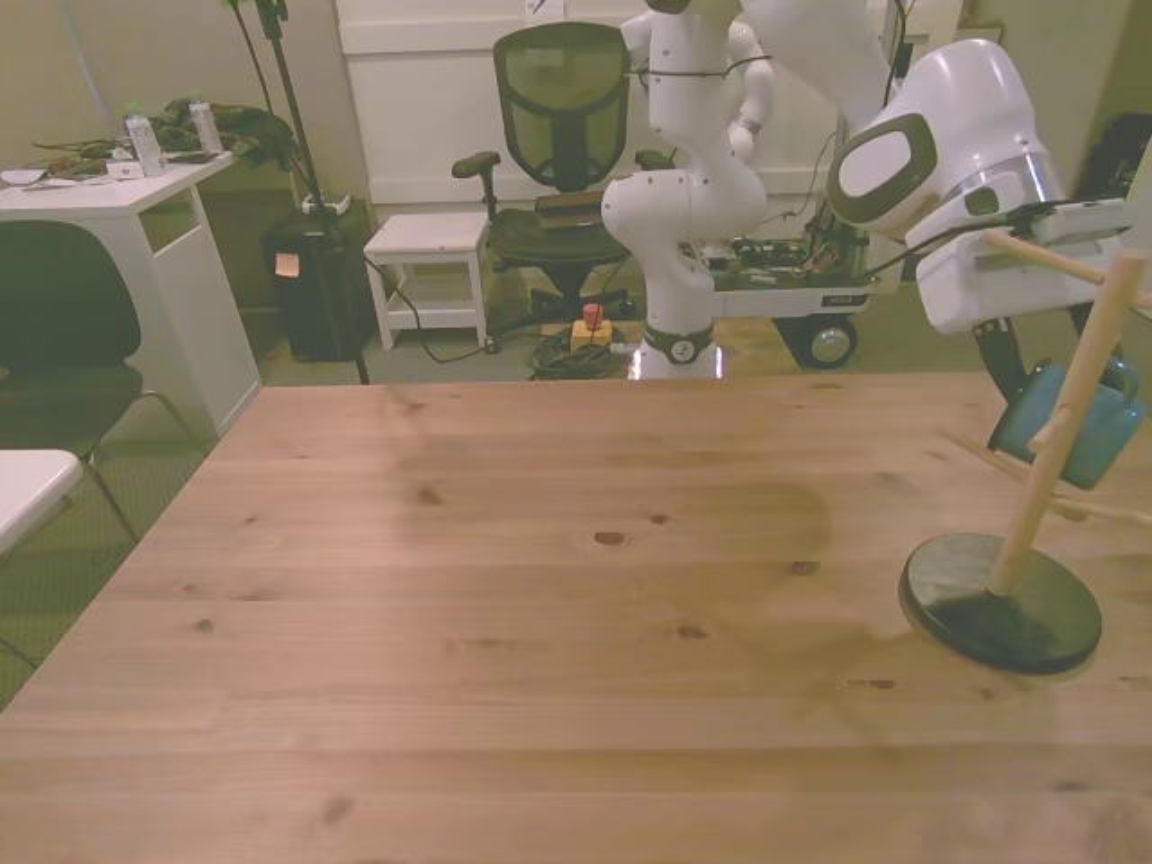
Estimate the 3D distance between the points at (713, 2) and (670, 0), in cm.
5.7
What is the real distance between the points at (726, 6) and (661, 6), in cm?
8.4
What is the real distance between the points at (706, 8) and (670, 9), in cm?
4.6
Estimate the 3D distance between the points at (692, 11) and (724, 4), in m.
0.04
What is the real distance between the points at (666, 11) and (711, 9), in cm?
5.8
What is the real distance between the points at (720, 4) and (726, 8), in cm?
1.4
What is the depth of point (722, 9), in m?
0.87
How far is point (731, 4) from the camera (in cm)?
86.5
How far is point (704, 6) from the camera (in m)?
0.86
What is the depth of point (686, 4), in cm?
84.8
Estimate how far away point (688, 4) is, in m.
0.85
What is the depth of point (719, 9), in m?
0.87
